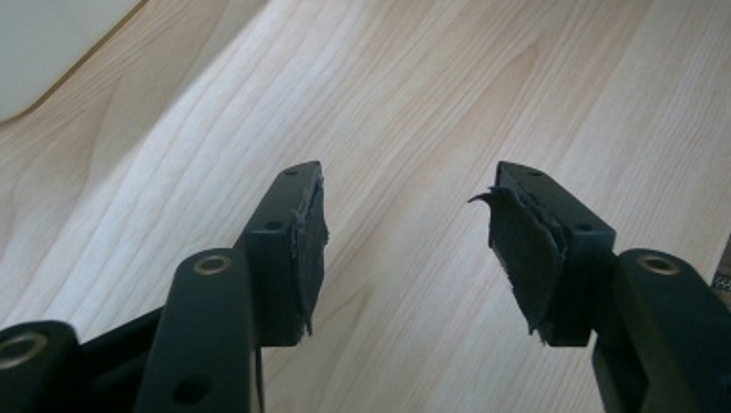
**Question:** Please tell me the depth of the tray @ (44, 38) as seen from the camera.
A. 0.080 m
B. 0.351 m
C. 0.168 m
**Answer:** C

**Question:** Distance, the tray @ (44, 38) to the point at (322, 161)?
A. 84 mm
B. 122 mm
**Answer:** B

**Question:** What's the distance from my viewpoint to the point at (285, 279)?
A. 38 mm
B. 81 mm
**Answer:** B

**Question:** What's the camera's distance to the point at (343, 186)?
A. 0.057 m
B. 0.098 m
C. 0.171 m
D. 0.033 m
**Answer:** C

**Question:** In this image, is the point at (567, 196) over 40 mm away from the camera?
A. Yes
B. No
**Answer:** A

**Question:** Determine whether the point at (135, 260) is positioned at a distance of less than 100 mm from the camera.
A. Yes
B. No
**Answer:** B

